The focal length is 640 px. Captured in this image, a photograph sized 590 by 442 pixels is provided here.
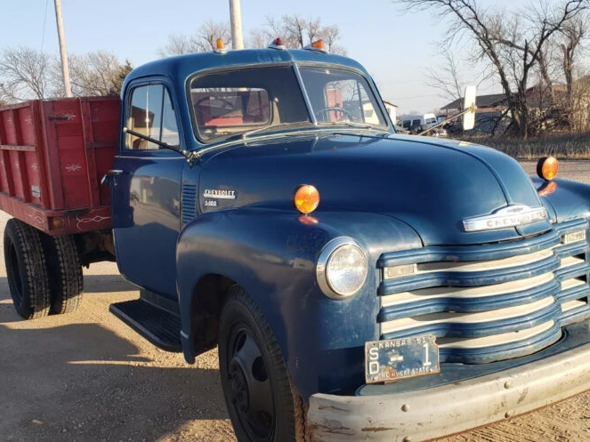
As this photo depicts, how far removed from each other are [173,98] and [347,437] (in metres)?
2.55

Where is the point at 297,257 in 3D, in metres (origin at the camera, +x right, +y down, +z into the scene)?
(0.01, 0.14, 2.49)

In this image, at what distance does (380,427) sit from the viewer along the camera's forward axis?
7.32ft

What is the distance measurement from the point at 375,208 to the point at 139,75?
2426mm

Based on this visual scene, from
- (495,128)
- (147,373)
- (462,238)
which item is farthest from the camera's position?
(495,128)

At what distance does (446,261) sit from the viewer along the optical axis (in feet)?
8.62

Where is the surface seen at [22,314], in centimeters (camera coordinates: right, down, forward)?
(-257, 88, 606)

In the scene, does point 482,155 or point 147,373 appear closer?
point 482,155

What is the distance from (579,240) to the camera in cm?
320

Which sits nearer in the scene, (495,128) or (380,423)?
(380,423)

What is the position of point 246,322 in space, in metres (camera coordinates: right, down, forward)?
(-0.22, 0.46, 2.90)

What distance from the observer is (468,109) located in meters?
4.25

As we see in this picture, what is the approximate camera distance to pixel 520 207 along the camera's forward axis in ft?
9.20

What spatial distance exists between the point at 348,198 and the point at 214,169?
0.98 m

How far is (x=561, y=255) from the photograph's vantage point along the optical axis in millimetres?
3081

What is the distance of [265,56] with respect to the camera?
413 cm

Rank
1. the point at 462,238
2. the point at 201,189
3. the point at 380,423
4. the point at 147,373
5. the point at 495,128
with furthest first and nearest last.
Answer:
the point at 495,128
the point at 147,373
the point at 201,189
the point at 462,238
the point at 380,423

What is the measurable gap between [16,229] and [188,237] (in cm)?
345

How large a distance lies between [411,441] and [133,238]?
113 inches

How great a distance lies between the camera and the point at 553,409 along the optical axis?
11.8 feet

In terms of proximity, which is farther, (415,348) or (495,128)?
(495,128)

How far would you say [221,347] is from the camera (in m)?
3.21

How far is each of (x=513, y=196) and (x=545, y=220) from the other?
20 centimetres
